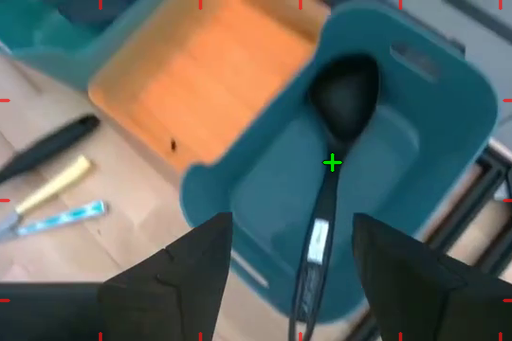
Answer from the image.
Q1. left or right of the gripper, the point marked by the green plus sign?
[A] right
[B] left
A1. [A] right

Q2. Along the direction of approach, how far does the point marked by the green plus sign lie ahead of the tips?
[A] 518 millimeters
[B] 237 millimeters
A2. [B] 237 millimeters

